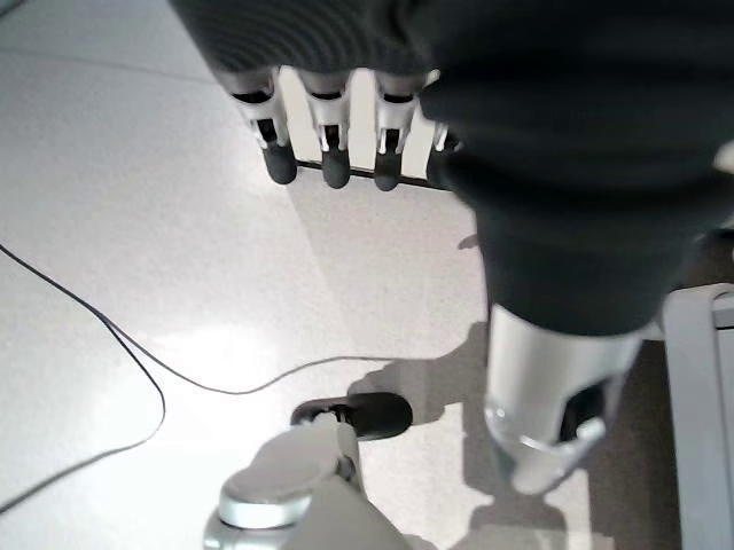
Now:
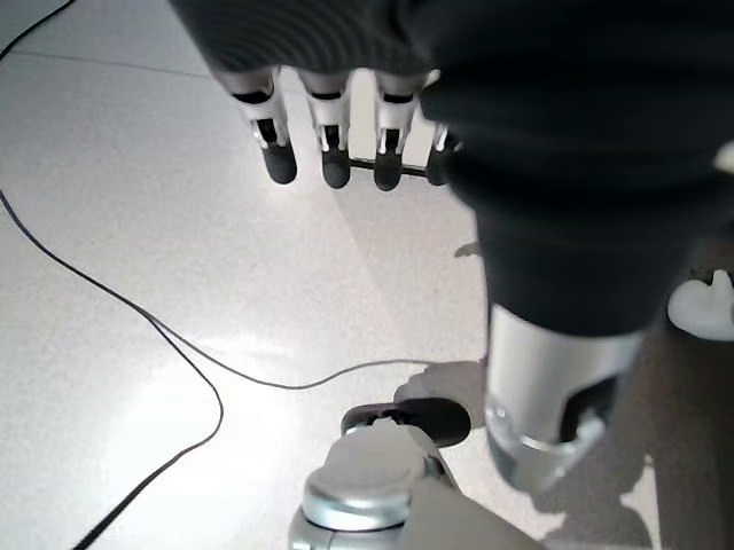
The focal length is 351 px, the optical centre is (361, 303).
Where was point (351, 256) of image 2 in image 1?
[305, 256]
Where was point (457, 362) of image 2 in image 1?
[402, 359]
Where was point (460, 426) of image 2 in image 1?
[402, 419]
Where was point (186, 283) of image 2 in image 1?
[141, 283]
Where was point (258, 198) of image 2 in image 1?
[214, 198]
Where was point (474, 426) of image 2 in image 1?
[416, 419]
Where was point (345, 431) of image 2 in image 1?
[292, 425]
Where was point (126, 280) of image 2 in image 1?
[82, 279]
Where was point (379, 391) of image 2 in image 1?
[328, 387]
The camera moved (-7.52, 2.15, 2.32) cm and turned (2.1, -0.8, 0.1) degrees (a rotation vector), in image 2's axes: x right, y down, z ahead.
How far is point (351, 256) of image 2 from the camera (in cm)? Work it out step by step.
Same point in image 1: (305, 256)
Lens distortion: small
Corrected for the turn = (305, 256) rotated by (-2.1, 0.8, -0.1) degrees = (310, 269)
Parallax in x = 310 - 351 = -41 px
Pixels from centre = 310 - 361 = -51 px
Depth = (focal length × move right - pixels from centre × move ahead) / parallax = (351 × (-7.52) - (-51) × 2.32) / (-41) = (-2639.52 - (-118.32)) / (-41) = -2521.2 / (-41) = 61.5 cm
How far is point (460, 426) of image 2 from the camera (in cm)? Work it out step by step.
Same point in image 1: (402, 419)
Lens distortion: small
Corrected for the turn = (402, 419) rotated by (-2.1, 0.8, -0.1) degrees = (408, 434)
Parallax in x = 408 - 460 = -52 px
Pixels from centre = 408 - 361 = 47 px
Depth = (focal length × move right - pixels from centre × move ahead) / parallax = (351 × (-7.52) - 47 × 2.32) / (-52) = (-2639.52 - 109.04) / (-52) = -2748.56 / (-52) = 52.9 cm
